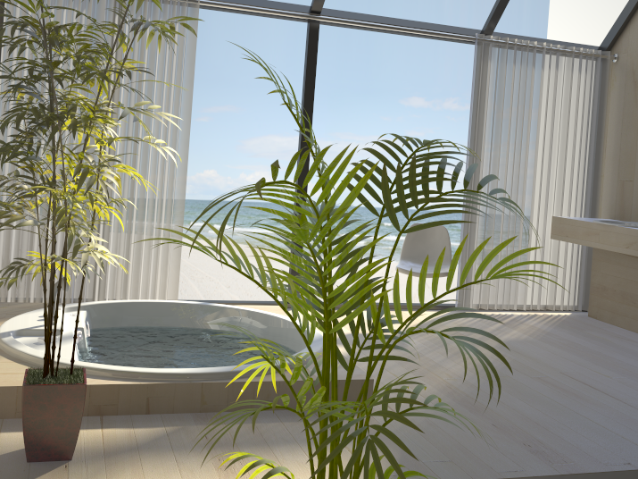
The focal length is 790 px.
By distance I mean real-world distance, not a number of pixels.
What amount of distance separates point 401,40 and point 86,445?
14111mm

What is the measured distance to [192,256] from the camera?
15.8m

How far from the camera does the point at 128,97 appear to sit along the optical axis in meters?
5.07

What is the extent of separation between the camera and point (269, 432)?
10.4ft

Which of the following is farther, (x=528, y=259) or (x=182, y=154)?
(x=528, y=259)

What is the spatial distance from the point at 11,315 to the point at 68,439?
69.3 inches

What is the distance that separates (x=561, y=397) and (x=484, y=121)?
8.35ft

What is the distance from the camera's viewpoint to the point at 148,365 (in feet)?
12.9

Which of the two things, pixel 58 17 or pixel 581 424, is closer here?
pixel 581 424

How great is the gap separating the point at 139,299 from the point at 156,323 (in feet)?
0.60

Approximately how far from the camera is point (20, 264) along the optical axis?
8.80ft

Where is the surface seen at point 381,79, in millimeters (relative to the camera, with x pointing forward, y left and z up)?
(15994, -1284, 3270)

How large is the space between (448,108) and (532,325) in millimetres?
10948

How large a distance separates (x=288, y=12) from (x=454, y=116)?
1125cm

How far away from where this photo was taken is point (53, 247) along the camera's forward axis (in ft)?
8.84

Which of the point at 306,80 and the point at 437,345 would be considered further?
the point at 306,80

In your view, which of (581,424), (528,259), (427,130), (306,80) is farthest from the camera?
(427,130)

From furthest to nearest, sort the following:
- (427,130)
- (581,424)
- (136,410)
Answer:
(427,130)
(581,424)
(136,410)

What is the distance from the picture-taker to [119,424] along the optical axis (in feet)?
10.3

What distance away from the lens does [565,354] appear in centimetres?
488

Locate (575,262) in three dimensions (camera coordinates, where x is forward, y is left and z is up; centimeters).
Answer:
(625, -203, -18)

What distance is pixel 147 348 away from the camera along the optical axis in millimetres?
4244

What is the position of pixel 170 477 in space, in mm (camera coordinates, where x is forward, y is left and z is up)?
(2679, 483, -773)
